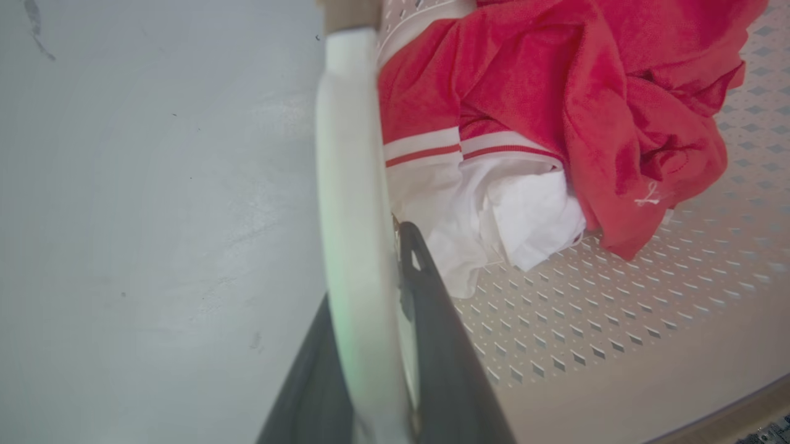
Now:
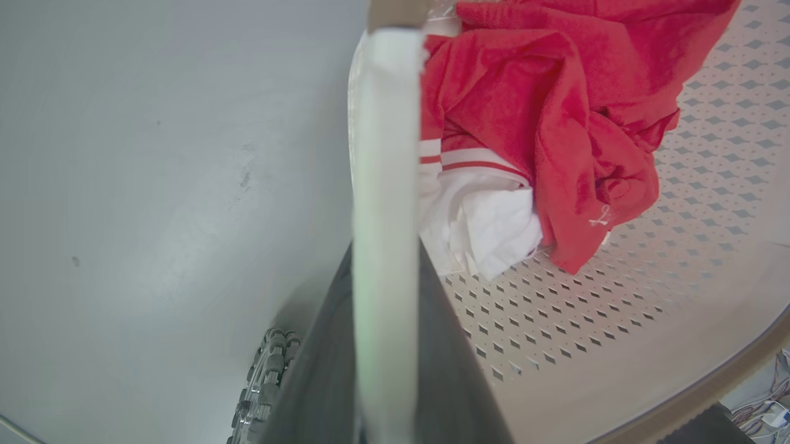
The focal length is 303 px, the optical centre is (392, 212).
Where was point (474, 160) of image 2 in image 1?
moved
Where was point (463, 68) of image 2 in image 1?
moved
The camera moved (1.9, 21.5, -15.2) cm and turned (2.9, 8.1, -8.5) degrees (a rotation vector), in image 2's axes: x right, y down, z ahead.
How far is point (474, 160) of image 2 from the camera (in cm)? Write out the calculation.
In image 1: it moved, so can't triangulate
Depth ≈ 19.5 cm
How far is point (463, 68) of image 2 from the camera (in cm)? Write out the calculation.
In image 1: it moved, so can't triangulate
Depth ≈ 17.7 cm
